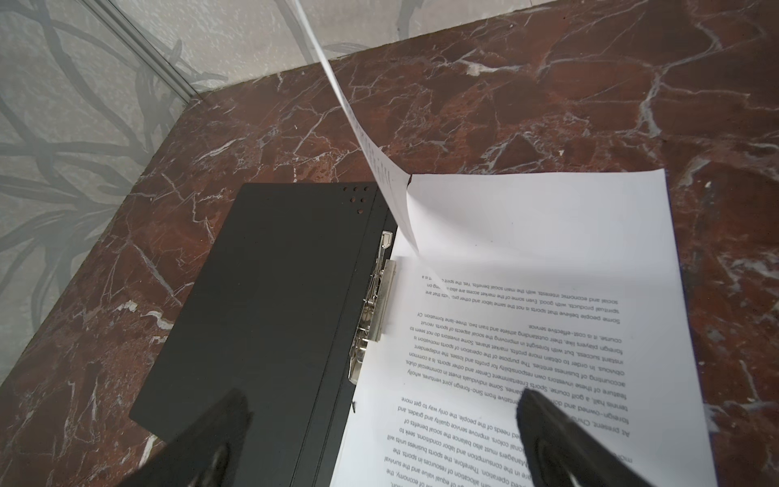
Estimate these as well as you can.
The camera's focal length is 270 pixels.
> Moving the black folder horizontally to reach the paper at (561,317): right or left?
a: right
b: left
a: right
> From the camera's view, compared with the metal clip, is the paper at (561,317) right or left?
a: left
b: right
b: right
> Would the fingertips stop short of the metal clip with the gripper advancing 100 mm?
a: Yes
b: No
a: Yes
